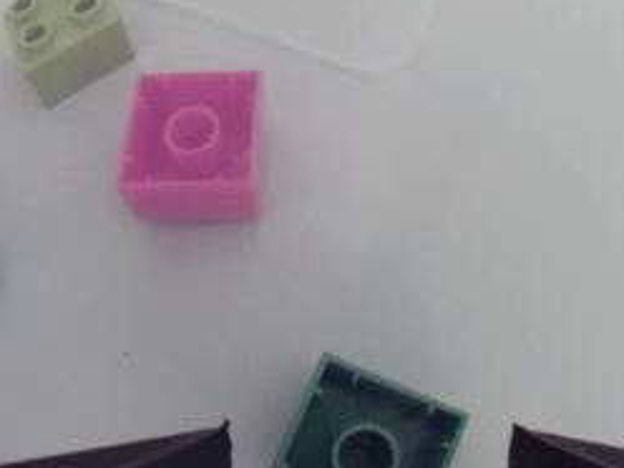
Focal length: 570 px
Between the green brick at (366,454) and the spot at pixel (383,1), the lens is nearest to the green brick at (366,454).
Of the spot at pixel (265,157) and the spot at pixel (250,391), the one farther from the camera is the spot at pixel (265,157).
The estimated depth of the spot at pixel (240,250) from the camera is 5.5 inches.
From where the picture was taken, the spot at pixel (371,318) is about 5.3 inches away.
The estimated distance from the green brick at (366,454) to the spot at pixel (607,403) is 2.6 inches.
